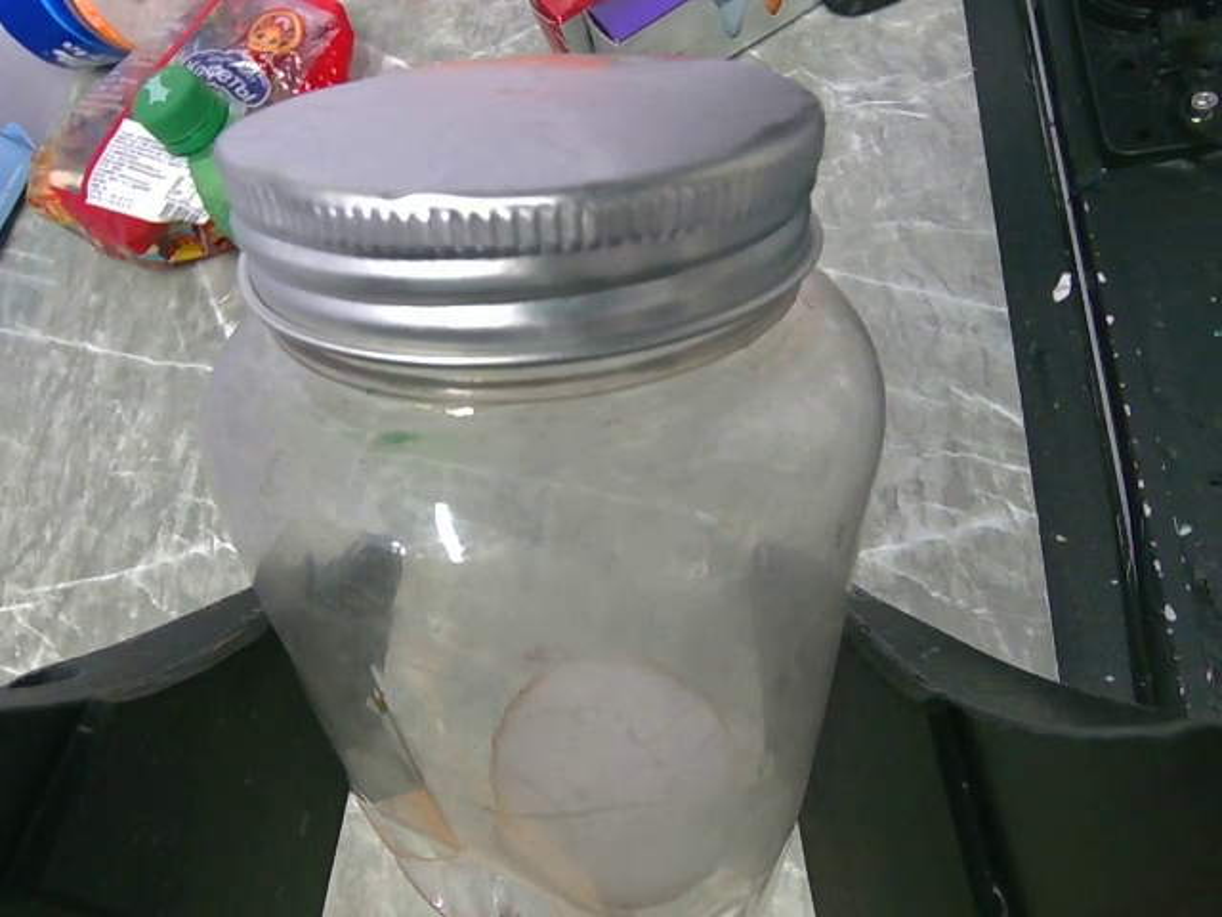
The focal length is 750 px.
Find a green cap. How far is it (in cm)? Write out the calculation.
Pixel: (176, 109)
Edge pixels: (157, 136), (205, 84)
Span in pixels = √((205 - 157)² + (136 - 84)²) = 71 px
True span ≈ 2.8 cm
Depth = focal length × true span / span in pixels = 750 × 2.8 / 71 = 29.6 cm
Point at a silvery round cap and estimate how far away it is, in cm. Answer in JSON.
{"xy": [472, 218], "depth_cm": 4.7}
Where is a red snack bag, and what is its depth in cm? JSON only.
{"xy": [104, 180], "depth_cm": 46.2}
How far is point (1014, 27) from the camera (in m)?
0.380
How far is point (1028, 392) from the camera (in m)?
0.313
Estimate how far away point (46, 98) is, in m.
0.630
